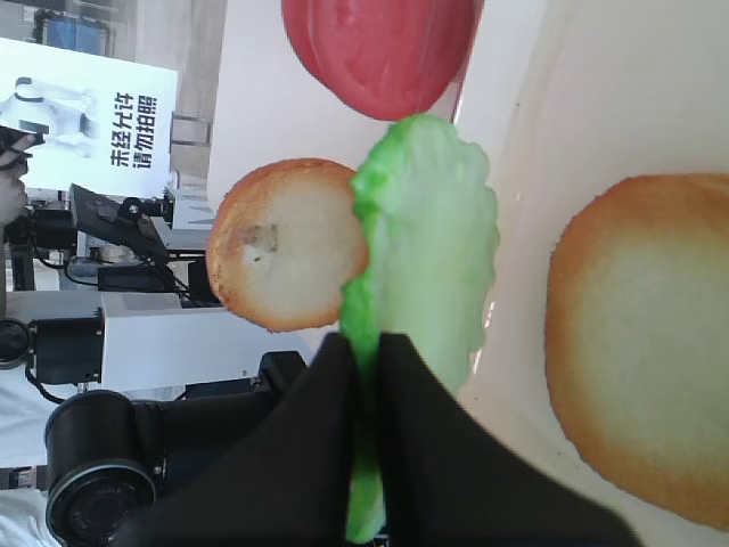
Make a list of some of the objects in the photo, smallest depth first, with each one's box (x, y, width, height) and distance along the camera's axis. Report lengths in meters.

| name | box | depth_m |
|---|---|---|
| round bread bun | [546, 174, 183, 356] | 0.166 |
| white plate | [459, 0, 270, 547] | 0.188 |
| round bread bun | [207, 158, 161, 174] | 0.274 |
| white sign | [0, 39, 178, 159] | 2.297 |

